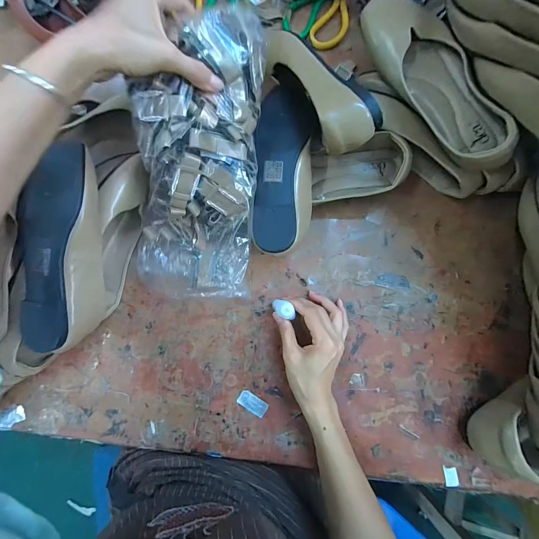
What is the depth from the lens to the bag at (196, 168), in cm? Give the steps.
Opposite edges: (201, 11), (192, 296)
Real size across the view ≈ 34.4 cm
Size in pixels = √((201 - 192)² + (296 - 11)²) = 285 px
Focal length ≈ 290 px
Depth = focal length · real size / size in pixels = 290 · 34.4 / 285 = 35.0 cm
